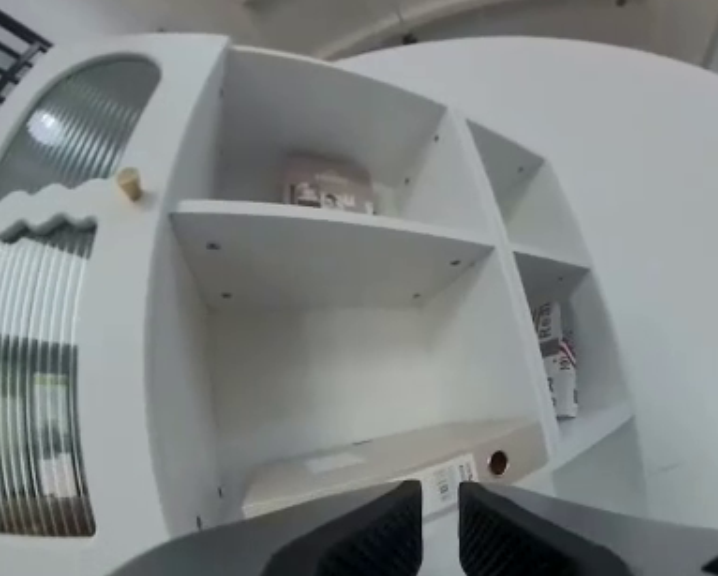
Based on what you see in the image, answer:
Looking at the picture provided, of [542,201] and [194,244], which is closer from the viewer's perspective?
[194,244]

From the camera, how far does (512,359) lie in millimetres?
332

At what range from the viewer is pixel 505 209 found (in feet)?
2.318

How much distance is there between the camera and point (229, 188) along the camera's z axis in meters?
0.545

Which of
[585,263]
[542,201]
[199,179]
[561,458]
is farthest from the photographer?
[542,201]

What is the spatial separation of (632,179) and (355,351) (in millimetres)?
812

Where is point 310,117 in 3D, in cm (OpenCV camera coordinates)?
(-9.9, -31.3, 51.3)

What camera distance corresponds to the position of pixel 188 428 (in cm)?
25.1

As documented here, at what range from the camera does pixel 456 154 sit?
0.473 m

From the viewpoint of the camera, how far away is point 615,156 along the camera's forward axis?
558 mm

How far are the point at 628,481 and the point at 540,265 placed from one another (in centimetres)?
49.2

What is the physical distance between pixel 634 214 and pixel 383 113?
64.4 cm

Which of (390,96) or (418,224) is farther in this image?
(390,96)

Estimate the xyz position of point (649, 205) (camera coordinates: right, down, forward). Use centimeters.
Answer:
(68.8, -25.0, 47.1)

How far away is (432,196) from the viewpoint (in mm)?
539

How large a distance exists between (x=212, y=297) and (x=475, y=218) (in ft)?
1.336

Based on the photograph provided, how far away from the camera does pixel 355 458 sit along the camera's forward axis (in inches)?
11.59

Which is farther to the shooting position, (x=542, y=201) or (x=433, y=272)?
(x=542, y=201)

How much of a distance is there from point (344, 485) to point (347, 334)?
1.002ft

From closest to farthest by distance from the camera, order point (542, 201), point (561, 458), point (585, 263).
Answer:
1. point (561, 458)
2. point (585, 263)
3. point (542, 201)

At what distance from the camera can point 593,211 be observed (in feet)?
1.983

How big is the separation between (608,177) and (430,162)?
1.700 feet

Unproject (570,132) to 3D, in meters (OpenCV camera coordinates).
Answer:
(0.606, -0.519, 0.684)
